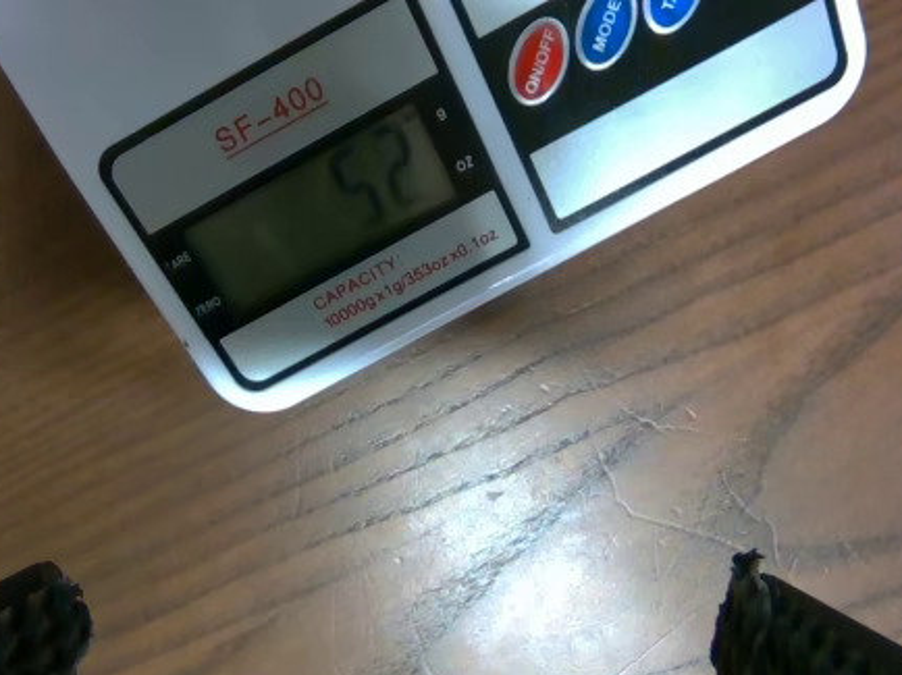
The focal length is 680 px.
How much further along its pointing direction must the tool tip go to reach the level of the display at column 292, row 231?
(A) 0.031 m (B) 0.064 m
B

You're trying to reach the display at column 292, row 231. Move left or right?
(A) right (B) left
B

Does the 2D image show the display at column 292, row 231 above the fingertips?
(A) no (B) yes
B

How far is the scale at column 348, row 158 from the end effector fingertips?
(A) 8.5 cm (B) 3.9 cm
A

